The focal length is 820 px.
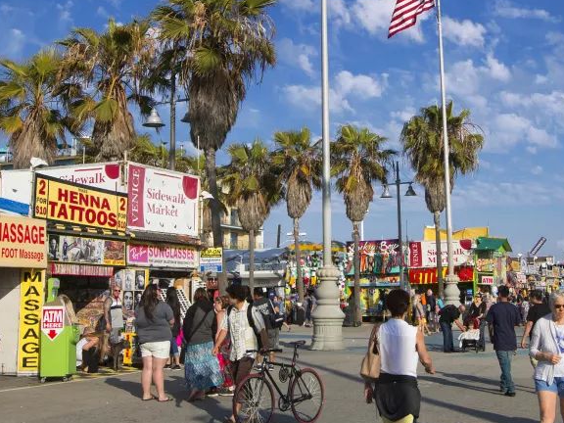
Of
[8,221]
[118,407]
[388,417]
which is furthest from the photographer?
[8,221]

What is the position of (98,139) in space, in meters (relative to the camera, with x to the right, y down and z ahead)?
(-6.13, -2.43, 27.88)

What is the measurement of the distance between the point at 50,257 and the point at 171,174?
19.0ft

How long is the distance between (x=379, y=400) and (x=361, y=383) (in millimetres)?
7642

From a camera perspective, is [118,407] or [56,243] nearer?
[118,407]

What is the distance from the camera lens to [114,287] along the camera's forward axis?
18255mm

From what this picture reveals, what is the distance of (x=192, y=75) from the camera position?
74.0 feet

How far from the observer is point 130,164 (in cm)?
2050

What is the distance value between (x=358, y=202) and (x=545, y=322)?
1300 inches

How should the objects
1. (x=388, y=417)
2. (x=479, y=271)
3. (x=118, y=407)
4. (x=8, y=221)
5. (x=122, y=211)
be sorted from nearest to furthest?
(x=388, y=417) → (x=118, y=407) → (x=8, y=221) → (x=122, y=211) → (x=479, y=271)

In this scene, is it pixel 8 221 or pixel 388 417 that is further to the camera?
pixel 8 221

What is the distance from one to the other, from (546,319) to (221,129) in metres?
16.3

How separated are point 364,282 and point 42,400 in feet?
126

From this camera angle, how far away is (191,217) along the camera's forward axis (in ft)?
73.4

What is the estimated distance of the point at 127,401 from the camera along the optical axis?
494 inches

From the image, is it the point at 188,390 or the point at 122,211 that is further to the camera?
the point at 122,211

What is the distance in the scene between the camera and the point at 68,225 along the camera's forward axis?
17.0 meters

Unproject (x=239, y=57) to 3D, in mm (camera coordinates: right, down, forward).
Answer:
(-1175, -4268, 22598)

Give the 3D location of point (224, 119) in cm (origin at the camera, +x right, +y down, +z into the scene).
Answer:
(-158, -255, 2282)

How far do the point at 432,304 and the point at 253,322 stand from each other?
31.0 metres

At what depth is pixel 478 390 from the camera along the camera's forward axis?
44.2 feet

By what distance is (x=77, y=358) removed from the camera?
55.5ft

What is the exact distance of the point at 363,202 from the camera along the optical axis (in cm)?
4047
